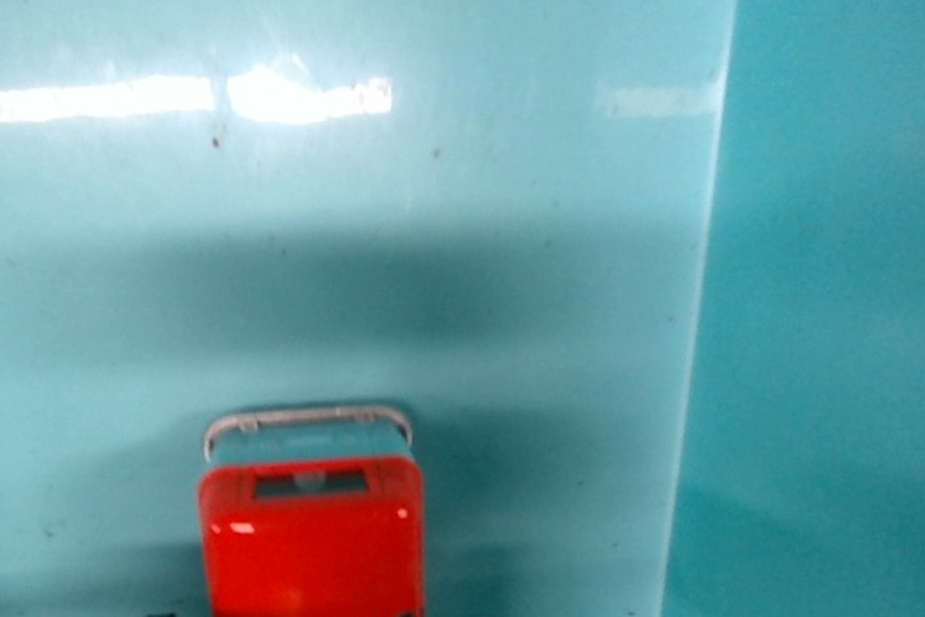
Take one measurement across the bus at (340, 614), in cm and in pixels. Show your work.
Actual span ≈ 4.4 cm
Endpoints: (213, 616), (423, 613)
Span in the image = √((423 − 213)² + (616 − 613)²) = 210 px
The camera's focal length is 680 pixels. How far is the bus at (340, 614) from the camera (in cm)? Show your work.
Depth = focal length × actual span / span in the image = 680 × 4.4 / 210 = 14.2 cm
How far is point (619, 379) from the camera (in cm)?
18.1
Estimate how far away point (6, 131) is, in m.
0.151
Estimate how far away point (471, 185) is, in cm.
16.4
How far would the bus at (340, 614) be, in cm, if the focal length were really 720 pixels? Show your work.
Depth = focal length × actual span / span in the image = 720 × 4.4 / 210 = 15.1 cm
